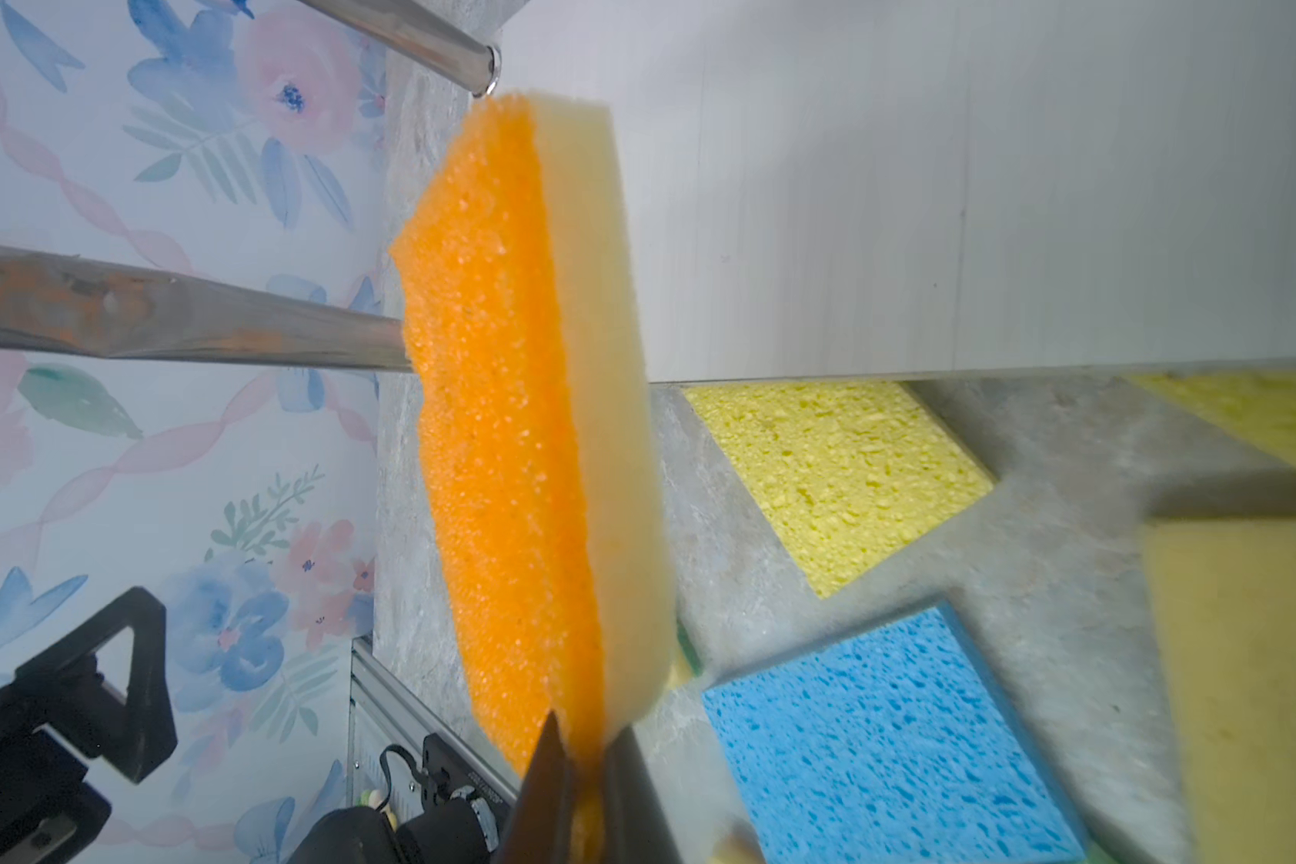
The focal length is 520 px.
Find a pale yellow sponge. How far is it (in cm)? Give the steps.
Position in the image: (854, 471)
Opposite edges: (753, 496), (909, 393)
Span in the image = sqrt((909 - 753)**2 + (496 - 393)**2) = 187 px
Physical span ~ 7.5 cm
Distance from the camera = focal length * physical span / span in the image = 520 * 7.5 / 187 = 20.9 cm
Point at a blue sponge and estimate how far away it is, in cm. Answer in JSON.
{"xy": [885, 762], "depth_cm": 20.4}
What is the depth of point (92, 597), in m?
0.478
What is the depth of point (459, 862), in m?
0.390
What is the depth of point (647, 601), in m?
0.083
